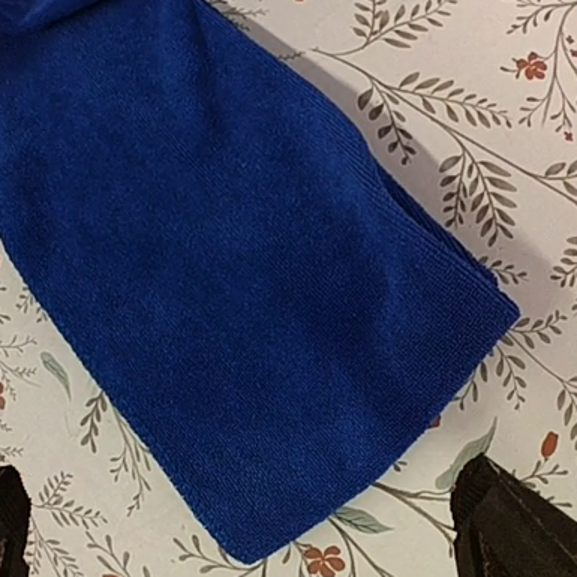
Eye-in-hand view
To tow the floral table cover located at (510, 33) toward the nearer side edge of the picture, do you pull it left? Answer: no
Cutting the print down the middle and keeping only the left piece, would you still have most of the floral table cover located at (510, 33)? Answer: no
